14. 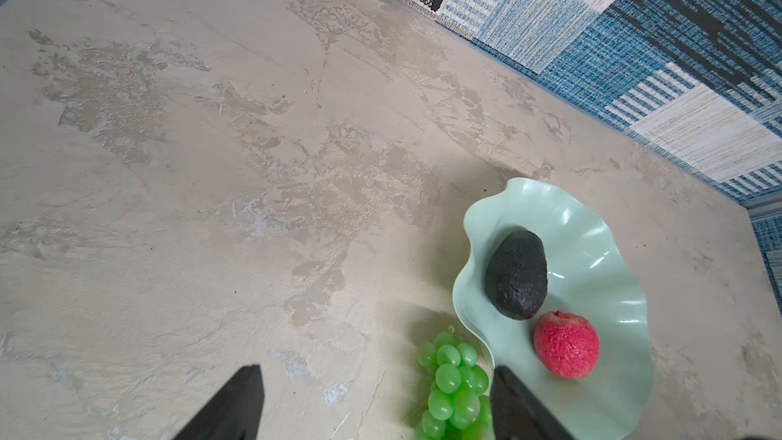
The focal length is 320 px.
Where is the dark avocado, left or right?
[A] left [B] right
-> B
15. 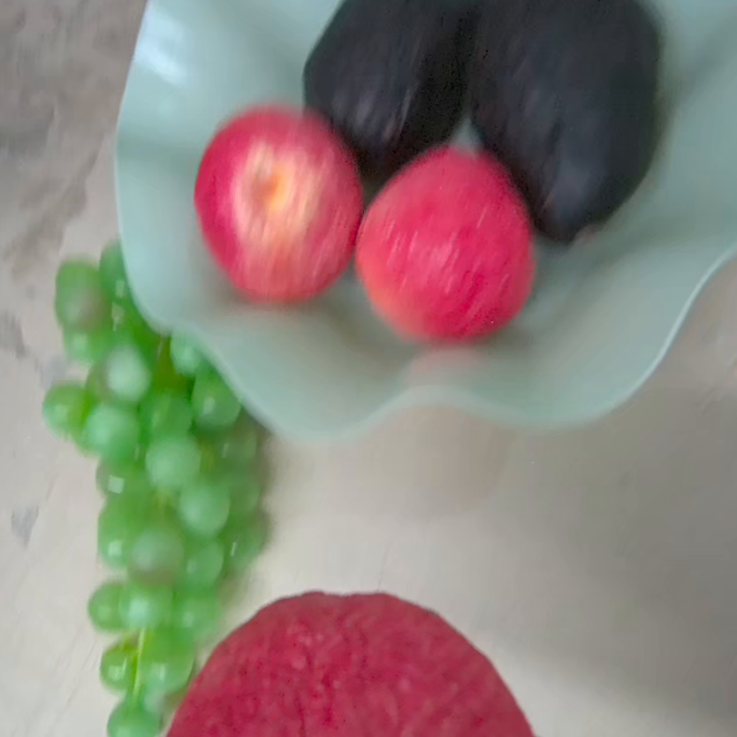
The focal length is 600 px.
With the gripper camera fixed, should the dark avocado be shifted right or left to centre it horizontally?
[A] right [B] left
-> B
